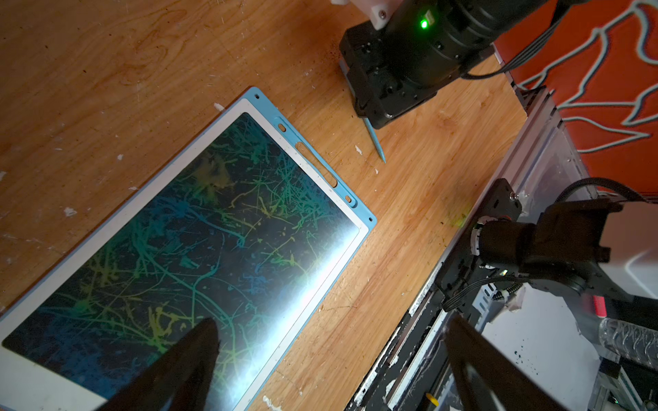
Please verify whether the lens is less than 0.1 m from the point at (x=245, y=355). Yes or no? No.
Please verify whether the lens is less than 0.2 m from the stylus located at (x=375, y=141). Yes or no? No.
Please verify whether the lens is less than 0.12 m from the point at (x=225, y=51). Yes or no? No.
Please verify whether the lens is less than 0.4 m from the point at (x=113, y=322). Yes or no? Yes.
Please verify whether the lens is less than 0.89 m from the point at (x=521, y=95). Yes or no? Yes.
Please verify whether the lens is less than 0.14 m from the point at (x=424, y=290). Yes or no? No.
